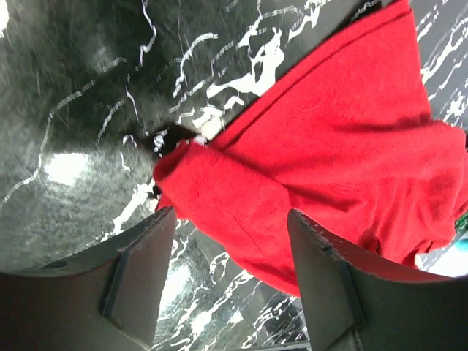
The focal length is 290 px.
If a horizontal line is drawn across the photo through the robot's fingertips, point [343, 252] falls below it.
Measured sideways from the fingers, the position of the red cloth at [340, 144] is 3.4 inches right.
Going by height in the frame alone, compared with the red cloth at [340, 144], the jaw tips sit lower.
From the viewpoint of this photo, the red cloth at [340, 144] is 9.1 inches away.
